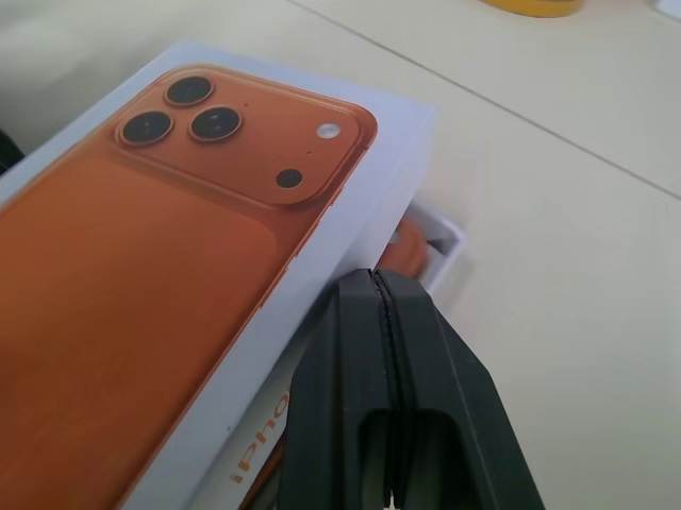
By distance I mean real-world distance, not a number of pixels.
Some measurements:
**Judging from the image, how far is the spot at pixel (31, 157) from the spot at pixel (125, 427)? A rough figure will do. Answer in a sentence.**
A string stretched from the spot at pixel (31, 157) to the spot at pixel (125, 427) would measure 8 cm.

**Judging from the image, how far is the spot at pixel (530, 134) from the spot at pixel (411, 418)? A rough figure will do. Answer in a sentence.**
A string stretched from the spot at pixel (530, 134) to the spot at pixel (411, 418) would measure 20 cm.

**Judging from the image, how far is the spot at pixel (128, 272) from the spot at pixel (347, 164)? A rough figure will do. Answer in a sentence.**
A string stretched from the spot at pixel (128, 272) to the spot at pixel (347, 164) would measure 6 cm.

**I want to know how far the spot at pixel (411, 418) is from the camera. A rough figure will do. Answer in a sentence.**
The distance between the lens and the spot at pixel (411, 418) is 6 cm.

